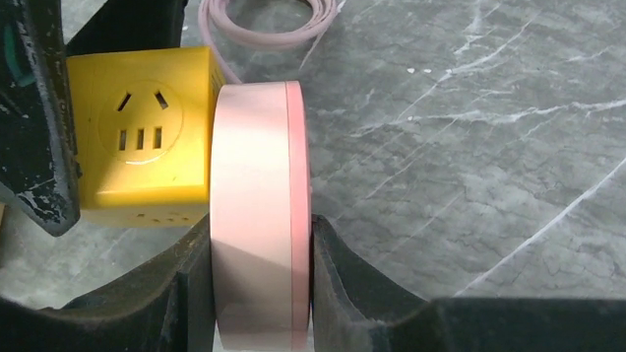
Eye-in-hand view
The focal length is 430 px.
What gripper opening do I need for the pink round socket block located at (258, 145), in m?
0.030 meters
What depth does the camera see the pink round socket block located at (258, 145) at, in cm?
13.4 centimeters
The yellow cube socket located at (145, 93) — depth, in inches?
5.8 inches
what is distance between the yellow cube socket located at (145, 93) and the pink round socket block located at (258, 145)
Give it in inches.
1.8 inches
